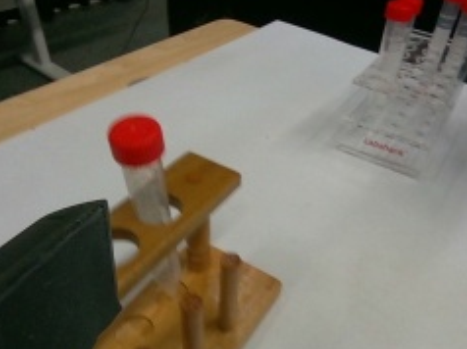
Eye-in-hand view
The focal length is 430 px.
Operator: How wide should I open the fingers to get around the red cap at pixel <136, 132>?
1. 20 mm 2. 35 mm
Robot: 1
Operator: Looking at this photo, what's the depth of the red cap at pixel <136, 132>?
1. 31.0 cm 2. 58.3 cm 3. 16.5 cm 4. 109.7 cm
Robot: 3
